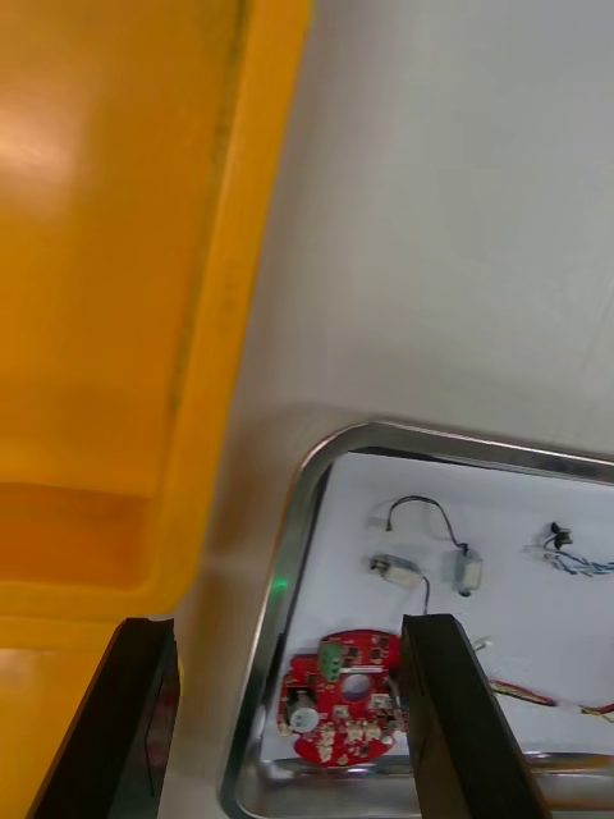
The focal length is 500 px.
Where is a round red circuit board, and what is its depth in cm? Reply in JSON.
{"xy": [352, 709], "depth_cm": 30.1}
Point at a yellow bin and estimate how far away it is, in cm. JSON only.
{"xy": [134, 183], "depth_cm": 20.9}
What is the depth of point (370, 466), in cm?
26.5
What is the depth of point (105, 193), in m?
0.208
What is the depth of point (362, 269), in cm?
23.9
